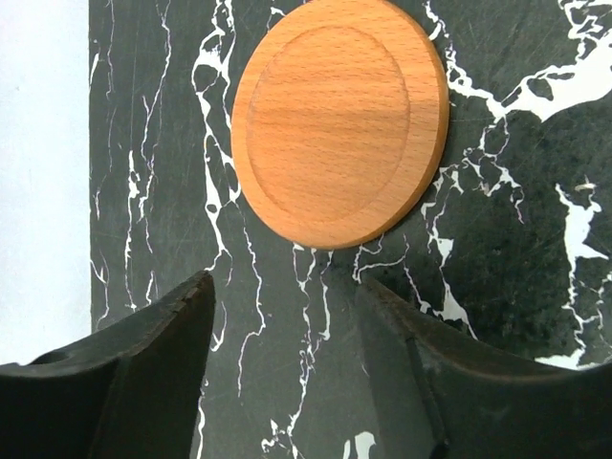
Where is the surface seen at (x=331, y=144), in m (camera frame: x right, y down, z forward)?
(0.009, -0.030, 0.150)

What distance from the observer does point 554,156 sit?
116 mm

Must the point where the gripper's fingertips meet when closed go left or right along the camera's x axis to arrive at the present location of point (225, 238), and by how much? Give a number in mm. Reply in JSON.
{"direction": "left", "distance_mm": 30}

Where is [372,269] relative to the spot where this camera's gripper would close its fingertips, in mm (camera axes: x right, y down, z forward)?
(32, -5, 2)

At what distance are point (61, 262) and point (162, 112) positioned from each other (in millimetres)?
152

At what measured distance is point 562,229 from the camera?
0.381 ft

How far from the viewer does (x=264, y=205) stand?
0.167 meters

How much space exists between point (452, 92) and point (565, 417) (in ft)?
0.349

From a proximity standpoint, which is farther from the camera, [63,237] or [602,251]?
[63,237]

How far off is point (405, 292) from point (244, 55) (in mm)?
119

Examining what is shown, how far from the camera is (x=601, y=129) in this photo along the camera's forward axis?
0.109 metres

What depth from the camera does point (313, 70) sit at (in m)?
0.151

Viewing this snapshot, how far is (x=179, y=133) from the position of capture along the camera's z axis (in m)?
0.206

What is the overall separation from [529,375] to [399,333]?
0.133 ft

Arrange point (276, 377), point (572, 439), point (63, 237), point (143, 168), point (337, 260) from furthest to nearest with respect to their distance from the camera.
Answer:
point (63, 237), point (143, 168), point (276, 377), point (337, 260), point (572, 439)

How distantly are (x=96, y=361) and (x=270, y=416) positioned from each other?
5.17 inches

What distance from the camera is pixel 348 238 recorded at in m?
0.147

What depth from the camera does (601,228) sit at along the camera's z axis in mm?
111

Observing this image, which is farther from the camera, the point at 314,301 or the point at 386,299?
the point at 314,301

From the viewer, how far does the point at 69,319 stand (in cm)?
29.2

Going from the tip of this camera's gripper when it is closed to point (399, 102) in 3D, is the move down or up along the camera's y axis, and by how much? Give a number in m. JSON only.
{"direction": "up", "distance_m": 0.060}

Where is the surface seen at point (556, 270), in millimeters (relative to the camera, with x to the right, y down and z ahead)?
(70, 11, 118)

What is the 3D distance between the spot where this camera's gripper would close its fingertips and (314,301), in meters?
0.023

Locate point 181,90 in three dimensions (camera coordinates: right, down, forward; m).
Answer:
(-0.062, -0.069, 0.203)

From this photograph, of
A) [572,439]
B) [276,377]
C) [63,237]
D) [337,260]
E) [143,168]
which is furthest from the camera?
[63,237]

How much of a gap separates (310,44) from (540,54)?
0.075 meters

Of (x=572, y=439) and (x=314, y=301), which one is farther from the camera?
(x=314, y=301)
